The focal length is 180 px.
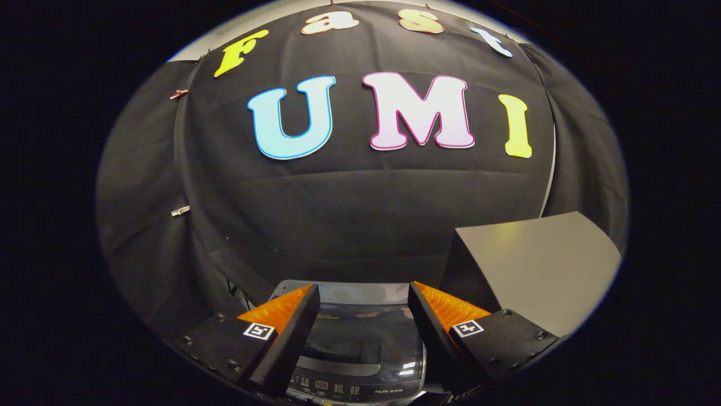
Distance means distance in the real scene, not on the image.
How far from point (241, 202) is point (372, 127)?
59.8cm

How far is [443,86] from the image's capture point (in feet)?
1.401

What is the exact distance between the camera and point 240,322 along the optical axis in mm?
64

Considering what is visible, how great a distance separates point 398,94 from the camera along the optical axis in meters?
0.454

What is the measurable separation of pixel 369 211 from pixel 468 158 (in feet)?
1.330

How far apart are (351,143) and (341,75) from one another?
0.278 metres

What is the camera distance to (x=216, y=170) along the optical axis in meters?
0.571

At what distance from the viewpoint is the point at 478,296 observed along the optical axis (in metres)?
0.167

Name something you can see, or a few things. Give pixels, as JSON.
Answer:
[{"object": "washing machine", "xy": [360, 350]}]

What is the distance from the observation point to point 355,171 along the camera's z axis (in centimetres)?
57.4

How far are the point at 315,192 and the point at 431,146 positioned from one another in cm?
42.2

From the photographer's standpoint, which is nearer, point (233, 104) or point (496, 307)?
point (496, 307)

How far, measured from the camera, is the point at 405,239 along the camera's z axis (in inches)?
26.76

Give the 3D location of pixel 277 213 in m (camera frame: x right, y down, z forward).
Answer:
(-0.338, 0.012, 0.653)

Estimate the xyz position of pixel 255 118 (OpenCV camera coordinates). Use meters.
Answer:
(-0.387, -0.373, 0.484)

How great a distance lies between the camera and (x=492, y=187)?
57.0 cm

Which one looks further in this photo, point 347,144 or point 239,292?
point 239,292

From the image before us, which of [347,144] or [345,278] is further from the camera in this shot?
[345,278]
